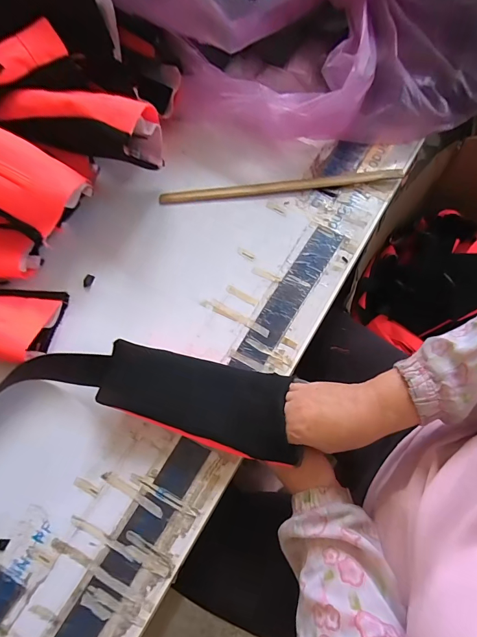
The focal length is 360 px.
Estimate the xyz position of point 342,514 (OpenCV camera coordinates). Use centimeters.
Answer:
(10.2, 19.2, 31.6)

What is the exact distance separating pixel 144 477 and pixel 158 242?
307 millimetres

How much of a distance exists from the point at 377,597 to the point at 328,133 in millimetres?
559

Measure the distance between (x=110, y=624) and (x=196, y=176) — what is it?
555mm

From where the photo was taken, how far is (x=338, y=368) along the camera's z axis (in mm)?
480

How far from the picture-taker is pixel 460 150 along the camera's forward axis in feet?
2.81

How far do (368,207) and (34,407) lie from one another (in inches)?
19.64

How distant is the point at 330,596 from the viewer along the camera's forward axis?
0.27 metres

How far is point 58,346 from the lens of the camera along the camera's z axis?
487 millimetres

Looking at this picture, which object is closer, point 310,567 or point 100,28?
point 310,567

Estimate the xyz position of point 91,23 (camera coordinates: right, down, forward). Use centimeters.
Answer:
(-16.7, -34.3, 53.4)

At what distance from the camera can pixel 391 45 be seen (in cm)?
54.2

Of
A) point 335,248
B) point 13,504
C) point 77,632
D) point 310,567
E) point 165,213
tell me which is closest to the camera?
point 310,567

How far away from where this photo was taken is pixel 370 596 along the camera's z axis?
0.27m

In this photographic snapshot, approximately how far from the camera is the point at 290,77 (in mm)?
621

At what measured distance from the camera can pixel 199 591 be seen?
16.51 inches

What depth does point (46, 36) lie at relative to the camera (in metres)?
0.52

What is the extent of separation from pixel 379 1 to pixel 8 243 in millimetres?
573

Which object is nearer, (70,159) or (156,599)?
(156,599)

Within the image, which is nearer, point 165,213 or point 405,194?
point 165,213

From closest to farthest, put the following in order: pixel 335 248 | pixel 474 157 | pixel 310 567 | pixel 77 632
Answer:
pixel 310 567 < pixel 77 632 < pixel 335 248 < pixel 474 157

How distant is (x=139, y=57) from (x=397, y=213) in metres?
0.63

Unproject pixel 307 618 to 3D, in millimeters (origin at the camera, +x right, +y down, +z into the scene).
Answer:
(62, 269, 280)
